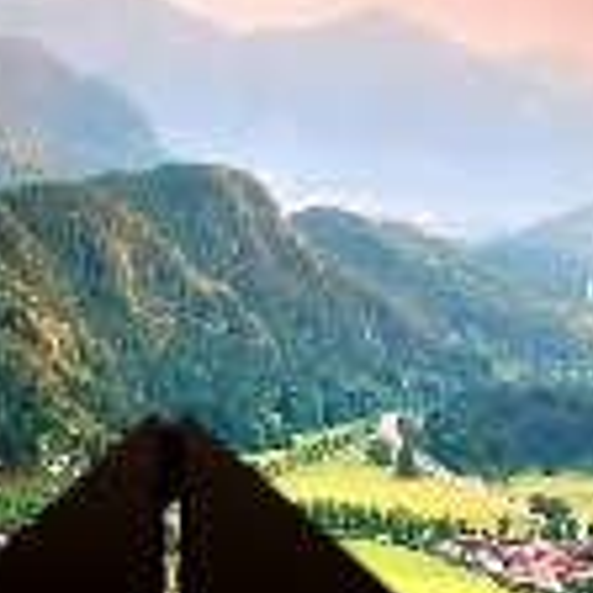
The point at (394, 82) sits 772 millimeters from the camera.
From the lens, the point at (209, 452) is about 153 millimeters away.
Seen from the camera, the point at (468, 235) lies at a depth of 763 millimeters.
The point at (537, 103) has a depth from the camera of 789 millimeters.
